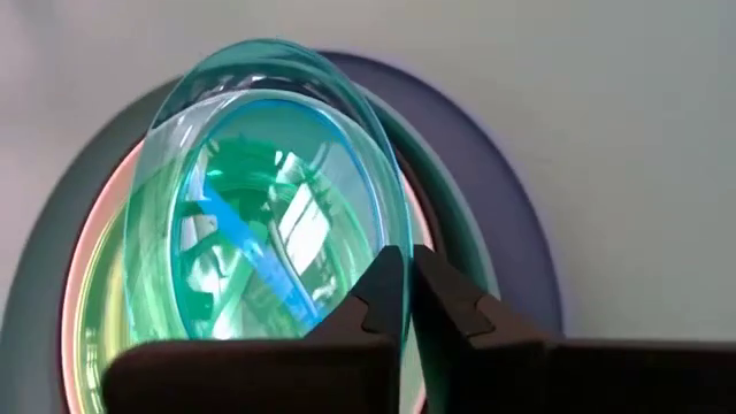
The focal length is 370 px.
Which is closer to the camera if you compare the point at [659, 300] and the point at [140, 240]?
The point at [659, 300]
What distance separates the point at [328, 189] from the camera?
13.7 cm
I'm trying to tell which is farther from the camera, the point at [247, 326] or the point at [70, 102].
The point at [70, 102]
What is the depth value of the point at [645, 122]?
14.8 cm
Camera-to-point at [245, 140] range?
14.7 cm
